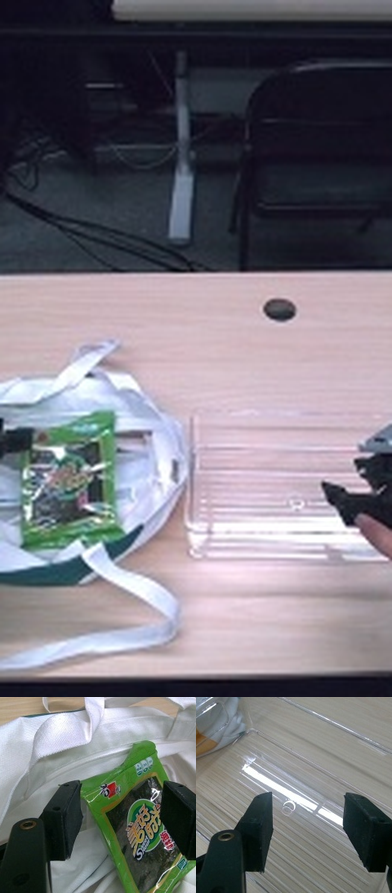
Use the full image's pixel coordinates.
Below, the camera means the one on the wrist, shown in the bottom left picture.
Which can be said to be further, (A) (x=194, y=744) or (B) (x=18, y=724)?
(A) (x=194, y=744)

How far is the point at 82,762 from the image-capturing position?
0.170 meters

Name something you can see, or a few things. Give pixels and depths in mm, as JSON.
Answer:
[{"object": "seaweed packet", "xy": [141, 829], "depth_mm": 160}]

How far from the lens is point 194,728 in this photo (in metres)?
0.186

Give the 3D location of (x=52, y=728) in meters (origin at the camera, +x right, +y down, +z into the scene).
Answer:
(-0.028, -0.041, 0.112)

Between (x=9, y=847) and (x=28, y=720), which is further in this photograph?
(x=28, y=720)

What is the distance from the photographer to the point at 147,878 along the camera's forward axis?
15.6 centimetres

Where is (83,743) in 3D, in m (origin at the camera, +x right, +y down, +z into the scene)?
(-0.010, -0.037, 0.128)

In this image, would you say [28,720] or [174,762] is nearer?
[28,720]

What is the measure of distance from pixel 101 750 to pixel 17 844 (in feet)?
0.440

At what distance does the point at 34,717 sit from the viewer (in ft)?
0.497

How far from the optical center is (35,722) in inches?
5.91

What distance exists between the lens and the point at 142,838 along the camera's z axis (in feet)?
0.521

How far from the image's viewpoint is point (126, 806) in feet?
0.506

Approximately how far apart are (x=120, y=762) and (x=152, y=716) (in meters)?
0.059

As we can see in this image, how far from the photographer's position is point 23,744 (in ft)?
0.463

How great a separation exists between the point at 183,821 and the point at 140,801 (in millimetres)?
78

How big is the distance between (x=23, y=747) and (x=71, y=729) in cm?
4.5
